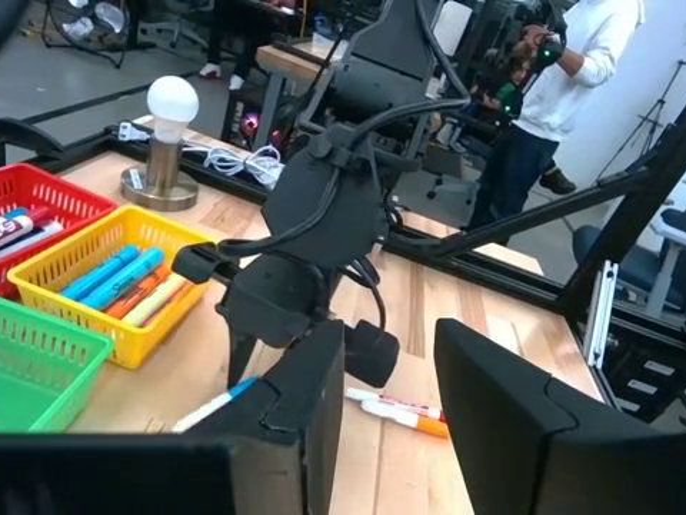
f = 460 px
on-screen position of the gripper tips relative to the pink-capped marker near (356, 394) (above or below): Above
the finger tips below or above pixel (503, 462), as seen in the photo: Above
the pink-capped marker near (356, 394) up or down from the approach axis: Down
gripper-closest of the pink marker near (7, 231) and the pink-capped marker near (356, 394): The pink-capped marker
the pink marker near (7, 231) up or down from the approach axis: Down
